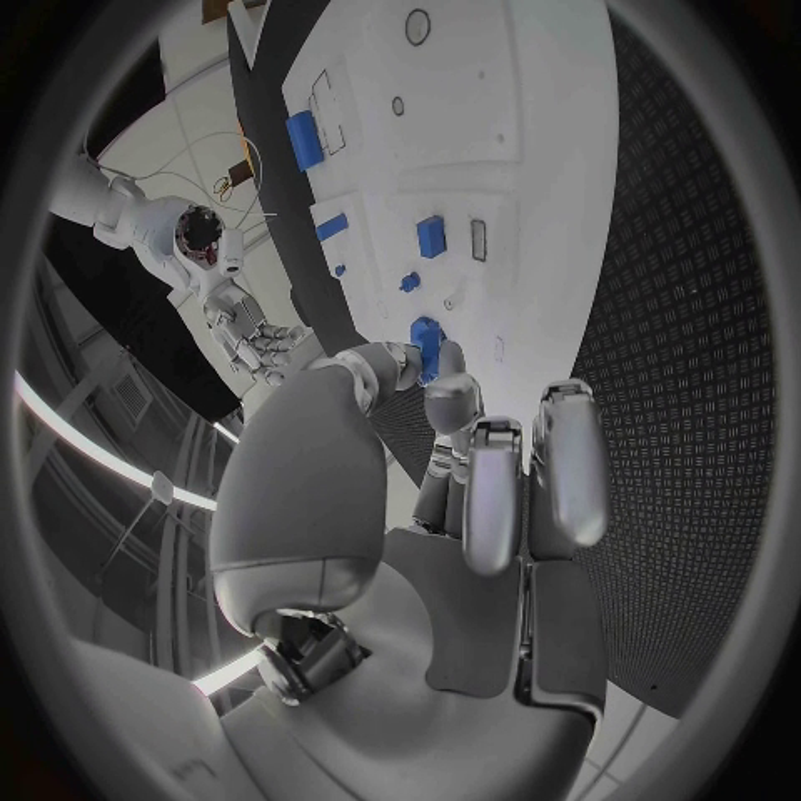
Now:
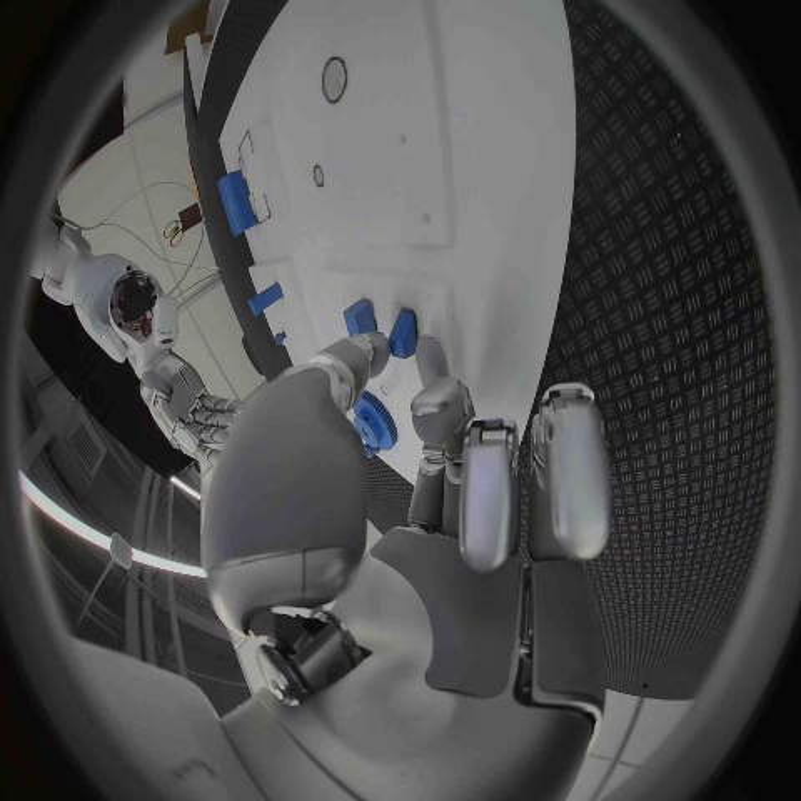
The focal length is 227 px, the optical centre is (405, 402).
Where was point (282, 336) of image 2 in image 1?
[342, 269]
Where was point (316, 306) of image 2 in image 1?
[382, 232]
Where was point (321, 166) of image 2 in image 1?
[401, 97]
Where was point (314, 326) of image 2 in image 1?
[377, 253]
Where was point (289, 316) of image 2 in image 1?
[353, 244]
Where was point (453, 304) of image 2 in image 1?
[519, 216]
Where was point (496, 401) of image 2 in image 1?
[555, 312]
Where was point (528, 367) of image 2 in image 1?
[585, 276]
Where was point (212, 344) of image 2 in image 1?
[261, 296]
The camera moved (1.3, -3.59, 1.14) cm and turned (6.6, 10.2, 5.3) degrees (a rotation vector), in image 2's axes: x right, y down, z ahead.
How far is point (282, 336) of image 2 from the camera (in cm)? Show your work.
Match in image 1: (342, 269)
Lens distortion: too large to triangulate
Depth ≈ 27.4 cm
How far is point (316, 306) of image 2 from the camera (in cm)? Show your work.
Match in image 1: (382, 232)
Lens distortion: too large to triangulate
Depth ≈ 20.3 cm
